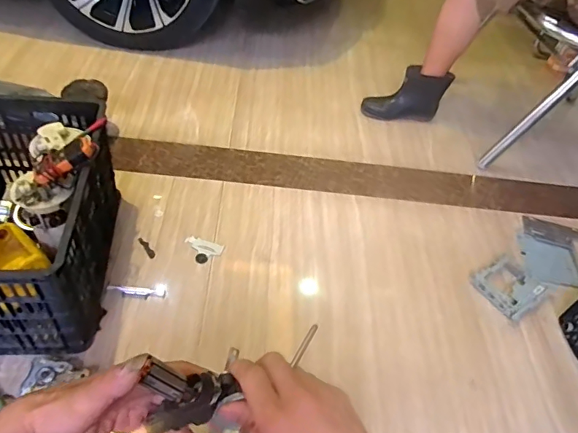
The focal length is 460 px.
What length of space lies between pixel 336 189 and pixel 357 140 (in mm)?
217

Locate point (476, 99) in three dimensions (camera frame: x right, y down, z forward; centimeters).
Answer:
(71.5, -44.7, 182.5)

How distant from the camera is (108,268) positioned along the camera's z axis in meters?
1.024

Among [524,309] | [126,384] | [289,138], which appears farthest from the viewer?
[289,138]

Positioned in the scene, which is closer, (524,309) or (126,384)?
(126,384)

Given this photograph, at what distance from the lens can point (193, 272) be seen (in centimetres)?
106.8

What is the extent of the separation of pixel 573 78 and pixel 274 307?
1.001 m

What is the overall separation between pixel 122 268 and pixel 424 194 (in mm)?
880

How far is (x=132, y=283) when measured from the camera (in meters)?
1.018

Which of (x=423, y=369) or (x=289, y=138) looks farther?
(x=289, y=138)

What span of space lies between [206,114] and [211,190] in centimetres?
38.1

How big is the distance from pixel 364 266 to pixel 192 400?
807 mm

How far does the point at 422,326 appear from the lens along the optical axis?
1.041 meters

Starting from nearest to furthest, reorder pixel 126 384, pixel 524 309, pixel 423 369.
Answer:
pixel 126 384 < pixel 423 369 < pixel 524 309

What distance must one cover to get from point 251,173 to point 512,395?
85.2 cm

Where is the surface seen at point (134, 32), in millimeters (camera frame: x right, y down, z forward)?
(-583, -691, 1728)

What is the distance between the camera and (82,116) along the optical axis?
3.406 ft

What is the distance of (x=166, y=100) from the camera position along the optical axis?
5.125 feet

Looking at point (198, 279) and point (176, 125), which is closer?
point (198, 279)

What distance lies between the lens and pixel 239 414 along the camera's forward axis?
35.3cm

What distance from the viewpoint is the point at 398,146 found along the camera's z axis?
1489 millimetres

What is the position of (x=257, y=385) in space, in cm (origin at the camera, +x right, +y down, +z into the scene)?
(-2.4, 13.1, 34.7)

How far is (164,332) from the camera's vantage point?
952 millimetres
